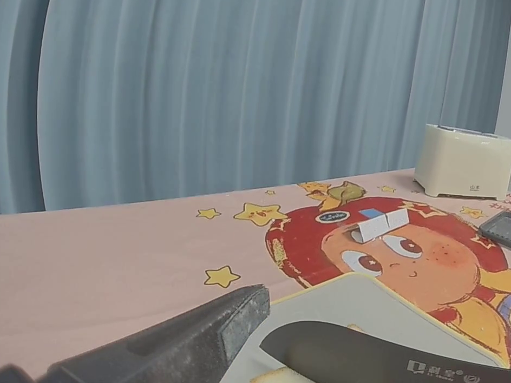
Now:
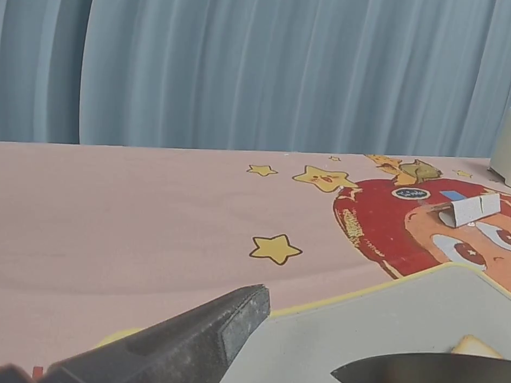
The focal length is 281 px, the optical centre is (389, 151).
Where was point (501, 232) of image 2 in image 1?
[404, 241]
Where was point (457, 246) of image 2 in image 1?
[361, 259]
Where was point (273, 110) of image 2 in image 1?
[217, 144]
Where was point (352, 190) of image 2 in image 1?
[282, 221]
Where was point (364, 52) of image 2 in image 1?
[297, 78]
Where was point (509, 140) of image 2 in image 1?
[426, 154]
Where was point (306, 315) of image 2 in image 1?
hidden
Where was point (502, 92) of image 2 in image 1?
[437, 97]
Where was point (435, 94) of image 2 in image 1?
[371, 108]
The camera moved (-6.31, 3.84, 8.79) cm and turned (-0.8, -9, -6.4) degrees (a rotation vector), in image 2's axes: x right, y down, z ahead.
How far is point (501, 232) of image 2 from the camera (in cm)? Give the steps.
Same point in image 1: (404, 241)
Lens distortion: too large to triangulate
Depth: about 32.2 cm
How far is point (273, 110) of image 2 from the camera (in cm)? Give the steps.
Same point in image 1: (217, 144)
Lens distortion: too large to triangulate
Depth: about 86.3 cm
